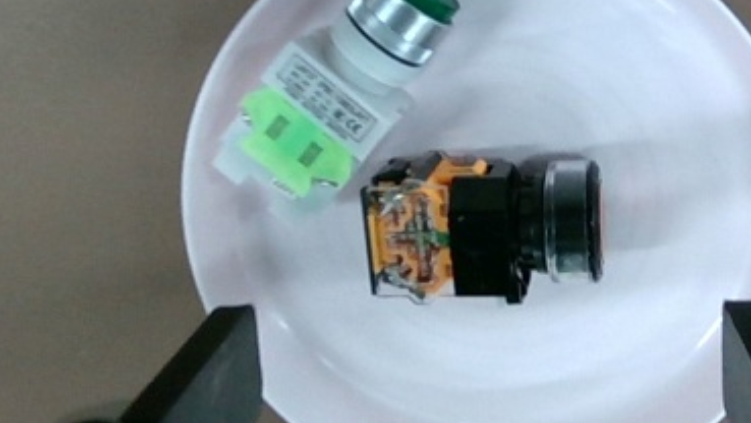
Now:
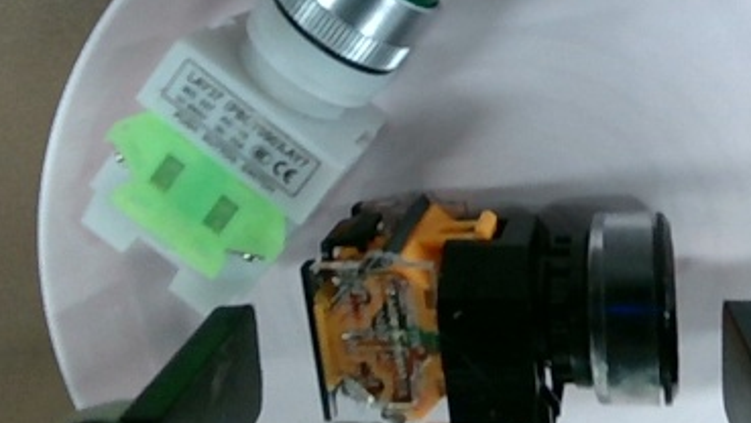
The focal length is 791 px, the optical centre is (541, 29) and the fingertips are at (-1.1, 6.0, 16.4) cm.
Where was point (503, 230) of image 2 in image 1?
[490, 171]
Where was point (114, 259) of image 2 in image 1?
[232, 190]
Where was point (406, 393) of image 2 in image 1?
[426, 274]
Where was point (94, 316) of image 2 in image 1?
[215, 232]
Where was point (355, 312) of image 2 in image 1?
[394, 219]
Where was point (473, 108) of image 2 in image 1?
[471, 92]
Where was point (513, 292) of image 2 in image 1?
[496, 206]
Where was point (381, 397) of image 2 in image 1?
[410, 278]
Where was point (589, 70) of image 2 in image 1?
[548, 67]
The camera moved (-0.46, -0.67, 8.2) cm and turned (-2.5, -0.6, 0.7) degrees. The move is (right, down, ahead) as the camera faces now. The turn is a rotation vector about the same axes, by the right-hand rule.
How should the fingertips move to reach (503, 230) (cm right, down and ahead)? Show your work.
Match in image 1: (490, 171)
Lens distortion: small
Without the rotation = (490, 171) rotated by (2.5, 0.6, -0.7) degrees = (500, 136)
Parallax in y = 136 - 230 = -94 px
Pixels from centre = 136 - 29 = 107 px
Depth = (focal length * move down - pixels from centre * move ahead) / parallax = (791 * (-0.67) - 107 * 8.2) / (-94) = (-529.97 - 877.4) / (-94) = -1407.37 / (-94) = 15.0 cm
Right of the camera = (x - centre x) * depth / focal length = (503 - 541) * 15.0 / 791 = -0.7 cm
Down from the camera = (y - centre y) * depth / focal length = (230 - 29) * 15.0 / 791 = 3.8 cm
From the fingertips = (right, down, depth) - fingertips = (-0.7, 3.8, 15.0) - (-1.1, 6.0, 16.4) = (0.4, -2.2, -1.4) cm
Between the fingers? no
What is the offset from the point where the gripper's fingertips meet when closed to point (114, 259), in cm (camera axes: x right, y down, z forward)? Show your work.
Match in image 1: (232, 190)
Lens distortion: small
Without the rotation = (232, 190) rotated by (2.5, 0.6, -0.7) degrees = (246, 157)
Parallax in x = 246 - 114 = 132 px
Pixels from centre = 246 - 541 = -295 px
Depth = (focal length * move right - pixels from centre * move ahead) / parallax = (791 * (-0.46) - (-295) * 8.2) / 132 = (-363.86 - (-2419)) / 132 = 2055.14 / 132 = 15.6 cm
Right of the camera = (x - centre x) * depth / focal length = (114 - 541) * 15.6 / 791 = -8.4 cm
Down from the camera = (y - centre y) * depth / focal length = (259 - 29) * 15.6 / 791 = 4.5 cm
From the fingertips = (right, down, depth) - fingertips = (-8.4, 4.5, 15.6) - (-1.1, 6.0, 16.4) = (-7.3, -1.5, -0.8) cm
Between the fingers? no
